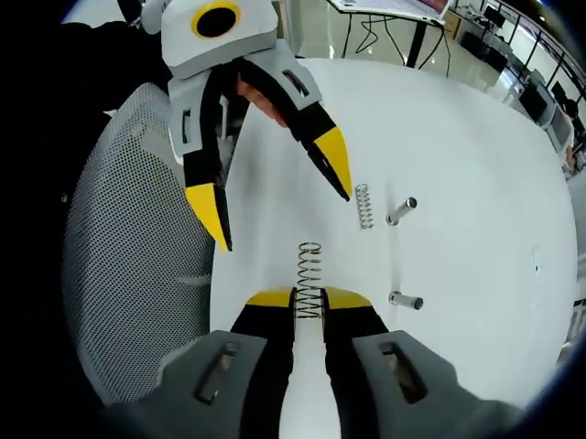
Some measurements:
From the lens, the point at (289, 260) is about 21.4 centimeters away.
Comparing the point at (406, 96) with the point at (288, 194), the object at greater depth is the point at (406, 96).
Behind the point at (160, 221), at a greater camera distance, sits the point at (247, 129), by 11.0 centimeters.
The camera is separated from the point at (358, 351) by 5.0 centimeters.
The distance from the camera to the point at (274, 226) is 23.1 centimeters.
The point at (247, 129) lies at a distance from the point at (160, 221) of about 20.0 centimeters.
